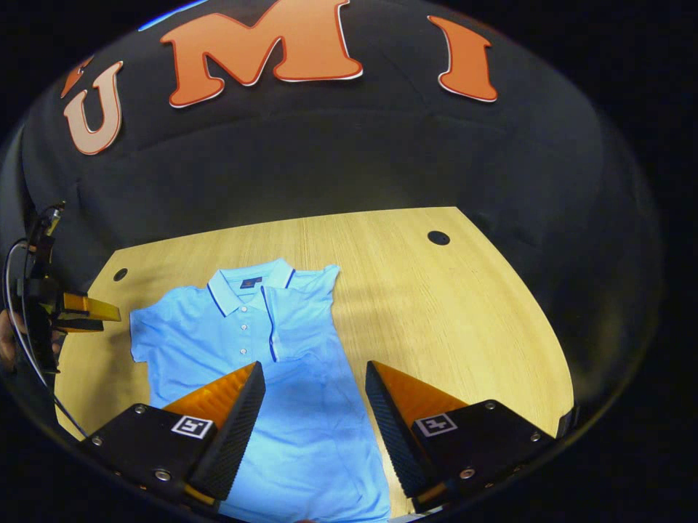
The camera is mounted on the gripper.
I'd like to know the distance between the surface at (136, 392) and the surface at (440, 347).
Approximately 0.473 metres.
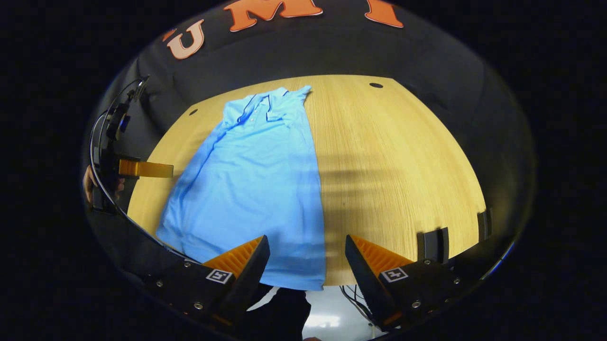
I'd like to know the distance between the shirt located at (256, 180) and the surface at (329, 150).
Approximately 0.138 metres.
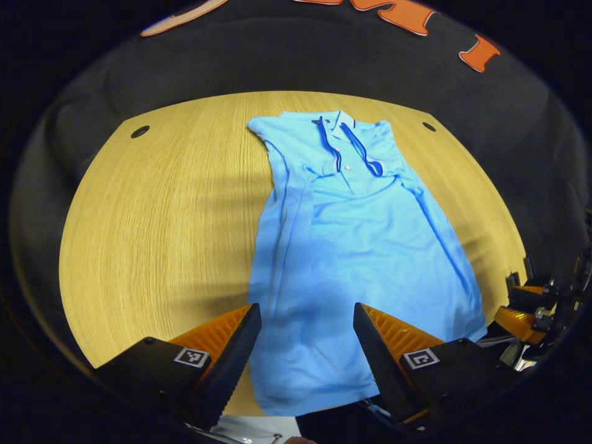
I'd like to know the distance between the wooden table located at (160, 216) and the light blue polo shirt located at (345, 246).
Approximately 0.273 metres.
